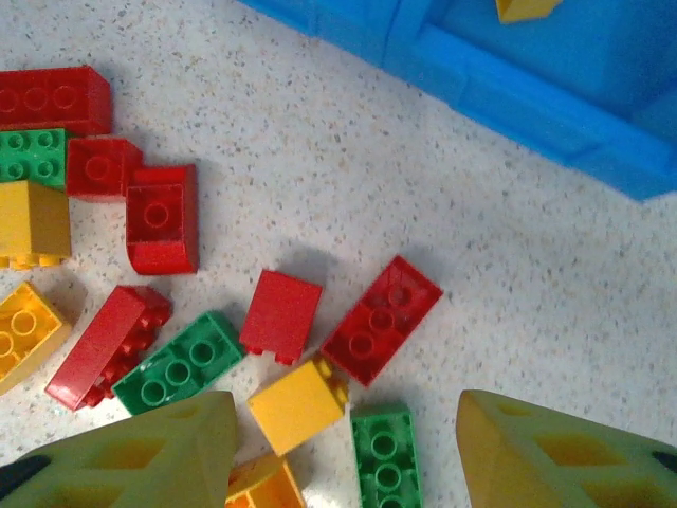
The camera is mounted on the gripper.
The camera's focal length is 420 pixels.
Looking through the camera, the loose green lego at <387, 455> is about 20.7 cm away.
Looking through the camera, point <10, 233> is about 21.0 cm away.
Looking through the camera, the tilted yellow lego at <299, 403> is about 20.1 cm away.
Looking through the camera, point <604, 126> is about 18.4 cm away.
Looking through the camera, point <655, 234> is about 23.6 cm away.
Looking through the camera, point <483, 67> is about 18.7 cm away.
